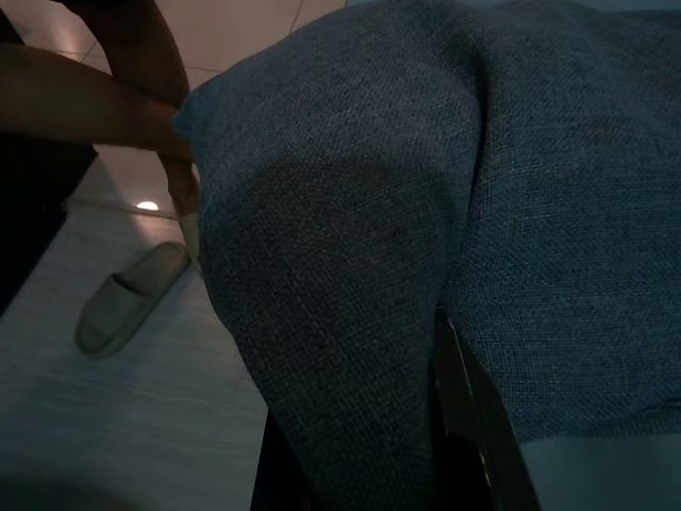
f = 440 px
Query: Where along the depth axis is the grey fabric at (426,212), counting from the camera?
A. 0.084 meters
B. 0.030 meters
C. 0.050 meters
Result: A
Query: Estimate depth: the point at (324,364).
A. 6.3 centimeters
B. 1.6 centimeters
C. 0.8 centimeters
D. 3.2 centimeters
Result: A
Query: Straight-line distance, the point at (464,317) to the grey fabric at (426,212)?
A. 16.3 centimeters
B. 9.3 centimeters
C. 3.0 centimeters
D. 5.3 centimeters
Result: C
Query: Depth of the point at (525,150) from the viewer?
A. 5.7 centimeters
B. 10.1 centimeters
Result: B
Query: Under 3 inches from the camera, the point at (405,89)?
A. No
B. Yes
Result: A
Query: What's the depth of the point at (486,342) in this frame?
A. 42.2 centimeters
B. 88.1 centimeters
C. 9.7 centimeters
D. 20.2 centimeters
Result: C
